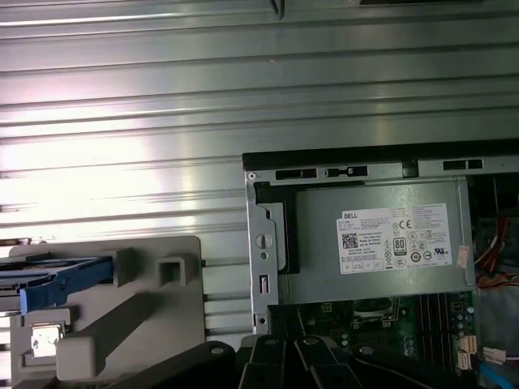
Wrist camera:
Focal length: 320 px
estimated width of the power supply	3.0 inches
the tabletop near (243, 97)/the open computer case closer to camera	The open computer case
the disk z-depth	9.3 inches
the grey fixture distance from viewpoint	14.3 inches
